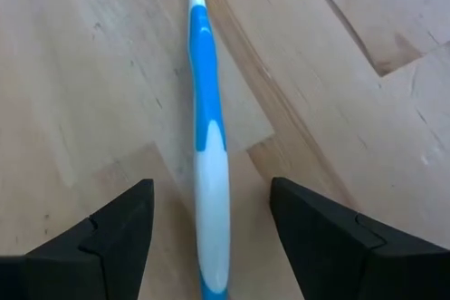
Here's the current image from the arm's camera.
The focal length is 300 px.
How far must the arm move sideways so the gripper is aligned with the white-blue toothbrush located at [211, 160]? In cm, please.
Left: 0.3 cm.
